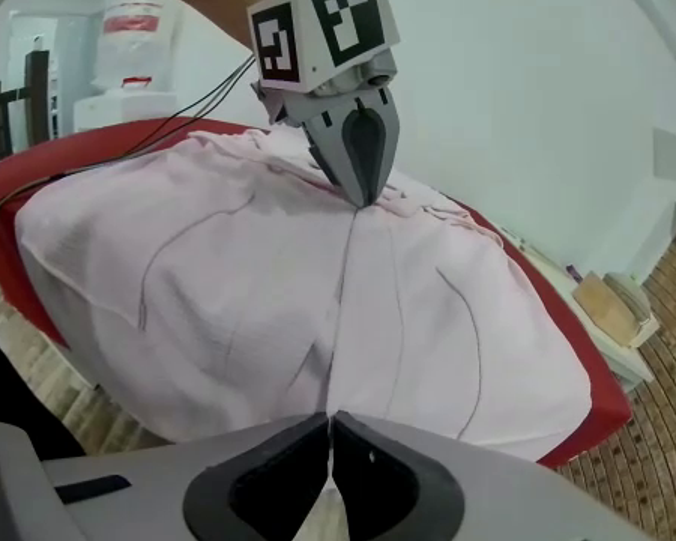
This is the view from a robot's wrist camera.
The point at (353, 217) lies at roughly 21.6 centimetres from the camera.
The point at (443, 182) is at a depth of 77.1 centimetres.
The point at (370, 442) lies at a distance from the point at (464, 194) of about 91.2 centimetres.
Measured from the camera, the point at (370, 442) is 7.1 centimetres away.
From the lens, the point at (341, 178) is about 20.0 centimetres away.
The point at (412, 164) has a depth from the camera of 75.6 centimetres.
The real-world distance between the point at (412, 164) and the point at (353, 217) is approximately 67.4 centimetres.
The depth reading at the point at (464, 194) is 78.0 centimetres.
